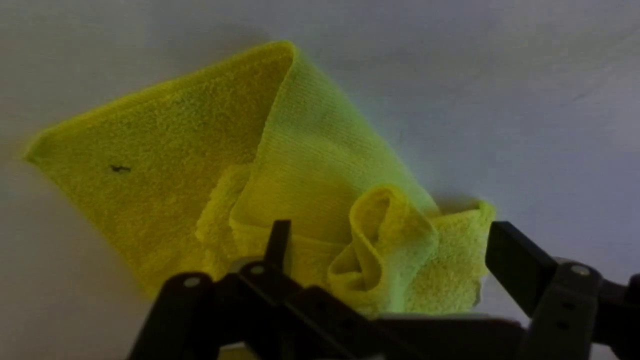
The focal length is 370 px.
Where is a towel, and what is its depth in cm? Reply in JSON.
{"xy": [321, 150], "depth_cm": 18.8}
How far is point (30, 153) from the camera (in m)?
0.20
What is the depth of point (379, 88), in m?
0.19
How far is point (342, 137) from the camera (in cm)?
19.0
